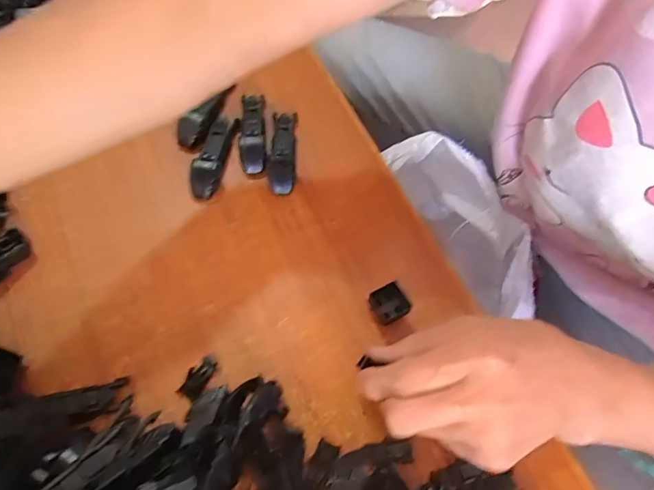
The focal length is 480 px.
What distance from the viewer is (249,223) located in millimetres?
323

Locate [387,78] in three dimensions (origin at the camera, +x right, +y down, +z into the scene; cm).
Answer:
(6.0, -16.8, 48.4)

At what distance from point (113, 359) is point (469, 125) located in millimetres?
419

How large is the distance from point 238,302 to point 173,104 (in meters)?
0.123

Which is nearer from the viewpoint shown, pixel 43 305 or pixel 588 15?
pixel 588 15

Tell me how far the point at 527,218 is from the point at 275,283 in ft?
0.780

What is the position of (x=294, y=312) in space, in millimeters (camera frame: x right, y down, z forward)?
(-20, 41, 294)

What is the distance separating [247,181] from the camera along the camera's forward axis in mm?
343

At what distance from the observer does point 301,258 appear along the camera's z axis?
12.24 inches

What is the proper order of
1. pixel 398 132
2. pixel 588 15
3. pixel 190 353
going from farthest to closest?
pixel 398 132
pixel 190 353
pixel 588 15

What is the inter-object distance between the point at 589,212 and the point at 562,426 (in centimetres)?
14.6

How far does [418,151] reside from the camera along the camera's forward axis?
40.2 centimetres

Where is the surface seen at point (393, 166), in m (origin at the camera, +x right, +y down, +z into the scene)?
(0.054, -0.064, 0.397)

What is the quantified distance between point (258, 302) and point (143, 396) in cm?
8.4

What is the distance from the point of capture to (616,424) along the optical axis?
0.256 metres

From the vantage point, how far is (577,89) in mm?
260

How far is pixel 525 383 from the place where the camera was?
227mm

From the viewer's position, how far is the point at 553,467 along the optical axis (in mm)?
259

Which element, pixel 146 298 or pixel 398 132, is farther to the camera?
pixel 398 132

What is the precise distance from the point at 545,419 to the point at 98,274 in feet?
0.891

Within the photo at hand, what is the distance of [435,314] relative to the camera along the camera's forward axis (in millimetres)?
291

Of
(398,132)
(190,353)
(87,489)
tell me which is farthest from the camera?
(398,132)

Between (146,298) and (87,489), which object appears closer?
(87,489)
